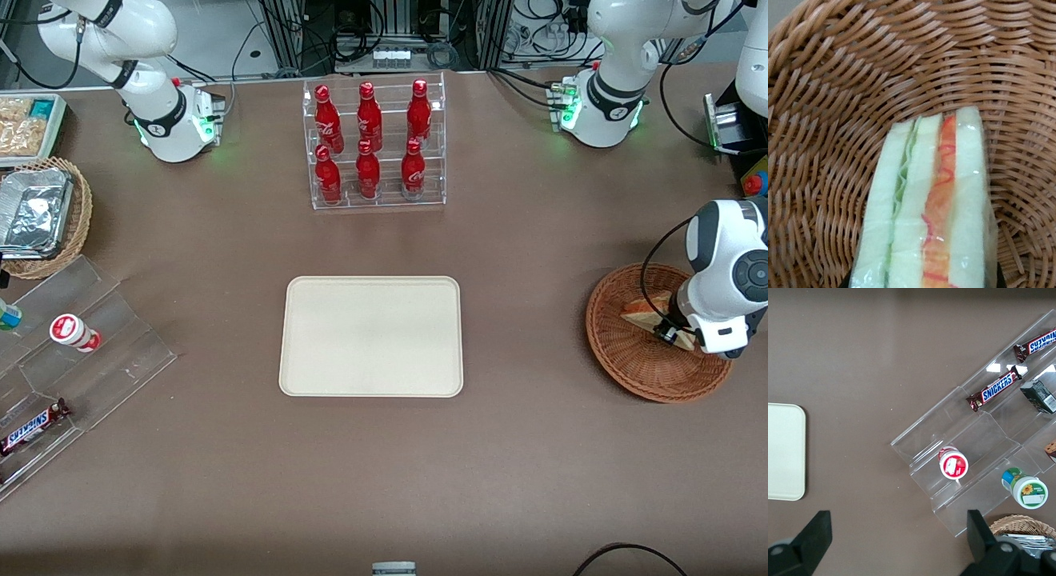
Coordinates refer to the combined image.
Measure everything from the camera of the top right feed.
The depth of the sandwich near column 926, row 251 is 11.5 cm.
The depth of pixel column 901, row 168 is 14.1 cm.
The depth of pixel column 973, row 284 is 10.8 cm.
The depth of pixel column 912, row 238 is 11.9 cm.
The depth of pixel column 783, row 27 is 16.4 cm.
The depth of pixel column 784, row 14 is 22.6 cm.
